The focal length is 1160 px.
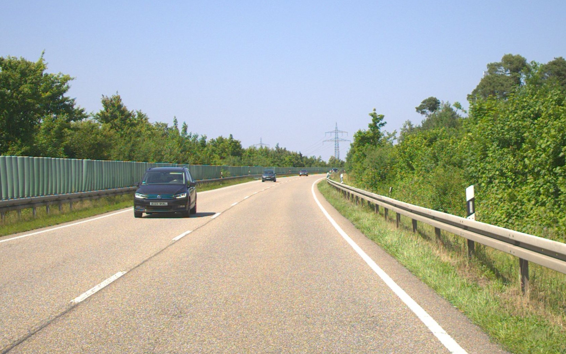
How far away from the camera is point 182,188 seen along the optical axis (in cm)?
3908

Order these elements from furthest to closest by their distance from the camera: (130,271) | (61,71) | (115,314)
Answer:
(61,71), (130,271), (115,314)

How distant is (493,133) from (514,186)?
309 inches

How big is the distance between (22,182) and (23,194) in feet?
1.13

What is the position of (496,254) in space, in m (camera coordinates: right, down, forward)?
(3.32, 1.20, 18.00)

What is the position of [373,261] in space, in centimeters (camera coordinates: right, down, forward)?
(150, 139, 1912)

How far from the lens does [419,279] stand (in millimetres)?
16119

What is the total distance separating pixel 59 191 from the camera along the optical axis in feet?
125

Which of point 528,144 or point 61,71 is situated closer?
point 528,144

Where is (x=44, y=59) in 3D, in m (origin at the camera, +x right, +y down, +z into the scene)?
(-11.42, -5.60, 55.70)

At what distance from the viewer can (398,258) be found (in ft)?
64.7

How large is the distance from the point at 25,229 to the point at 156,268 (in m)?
11.8

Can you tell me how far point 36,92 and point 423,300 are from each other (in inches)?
1496

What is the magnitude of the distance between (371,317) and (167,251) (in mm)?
10009

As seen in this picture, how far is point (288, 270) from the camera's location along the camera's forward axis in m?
17.4

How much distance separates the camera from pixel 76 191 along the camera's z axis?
40893 millimetres

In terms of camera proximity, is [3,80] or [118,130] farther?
[118,130]

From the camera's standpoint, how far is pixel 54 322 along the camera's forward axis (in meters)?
11.5

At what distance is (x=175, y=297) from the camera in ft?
45.7

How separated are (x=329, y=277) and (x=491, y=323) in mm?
5252

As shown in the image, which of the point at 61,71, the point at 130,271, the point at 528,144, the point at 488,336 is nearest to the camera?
the point at 488,336

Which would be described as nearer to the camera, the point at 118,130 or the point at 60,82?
the point at 60,82

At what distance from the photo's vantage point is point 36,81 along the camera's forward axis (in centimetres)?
4900
